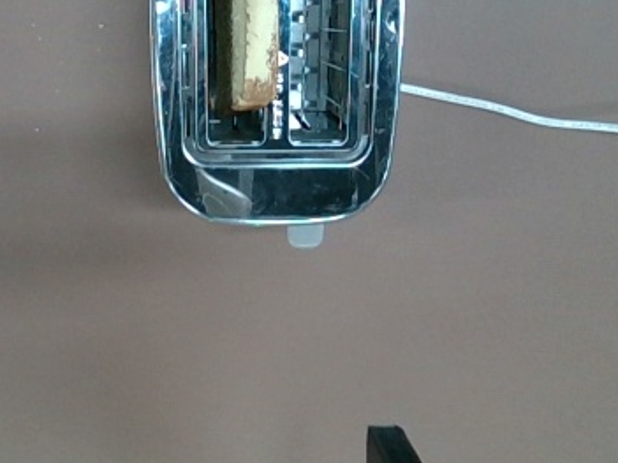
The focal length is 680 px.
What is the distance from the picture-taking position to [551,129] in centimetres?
63.2

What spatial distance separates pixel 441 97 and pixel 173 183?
0.928 ft

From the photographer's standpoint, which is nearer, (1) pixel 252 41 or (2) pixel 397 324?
(1) pixel 252 41

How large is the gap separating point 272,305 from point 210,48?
0.30 metres

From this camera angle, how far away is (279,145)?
1.412 ft

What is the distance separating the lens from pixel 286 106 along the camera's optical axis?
42.5 cm

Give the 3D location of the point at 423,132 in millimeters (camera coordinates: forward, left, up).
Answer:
(619, -99, 88)

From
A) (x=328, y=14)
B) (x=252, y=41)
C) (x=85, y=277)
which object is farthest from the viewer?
(x=85, y=277)

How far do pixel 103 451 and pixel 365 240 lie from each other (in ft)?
1.11

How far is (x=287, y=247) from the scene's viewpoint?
637 mm

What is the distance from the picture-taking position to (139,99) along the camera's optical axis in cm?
58.2

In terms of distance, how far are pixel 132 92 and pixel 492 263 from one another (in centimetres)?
36.5

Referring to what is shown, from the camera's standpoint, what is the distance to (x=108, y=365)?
0.65 metres

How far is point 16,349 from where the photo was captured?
63.5 cm

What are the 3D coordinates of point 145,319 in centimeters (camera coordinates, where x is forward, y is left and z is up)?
(64.2, 15.6, -8.4)

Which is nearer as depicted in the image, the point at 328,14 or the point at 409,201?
the point at 328,14

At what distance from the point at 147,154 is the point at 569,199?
1.262 feet

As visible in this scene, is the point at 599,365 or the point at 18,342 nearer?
the point at 18,342

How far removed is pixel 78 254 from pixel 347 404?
0.30m

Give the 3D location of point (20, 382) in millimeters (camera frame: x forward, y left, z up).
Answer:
(646, 284, -150)

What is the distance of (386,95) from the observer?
1.404ft

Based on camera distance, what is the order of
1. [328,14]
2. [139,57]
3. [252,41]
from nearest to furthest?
[252,41], [328,14], [139,57]

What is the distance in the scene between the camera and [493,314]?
2.228ft
